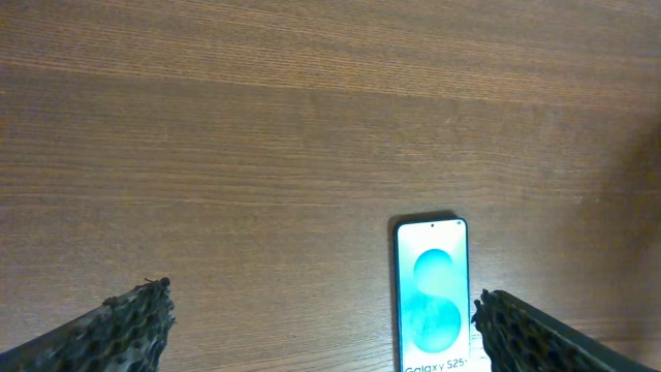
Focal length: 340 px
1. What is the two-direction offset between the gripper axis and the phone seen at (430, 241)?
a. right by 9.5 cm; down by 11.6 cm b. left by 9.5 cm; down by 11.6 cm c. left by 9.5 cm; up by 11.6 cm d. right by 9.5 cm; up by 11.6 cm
a.
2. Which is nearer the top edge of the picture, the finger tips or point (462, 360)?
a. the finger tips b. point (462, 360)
a.
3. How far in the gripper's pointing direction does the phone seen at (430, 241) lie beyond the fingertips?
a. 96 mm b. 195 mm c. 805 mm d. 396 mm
b.
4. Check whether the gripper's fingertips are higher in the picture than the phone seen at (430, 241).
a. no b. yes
a.
